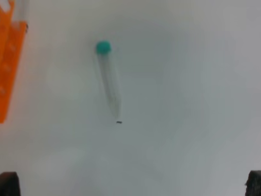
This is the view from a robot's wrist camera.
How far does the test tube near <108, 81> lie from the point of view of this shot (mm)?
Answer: about 421 mm
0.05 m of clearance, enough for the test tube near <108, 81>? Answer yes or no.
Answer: yes
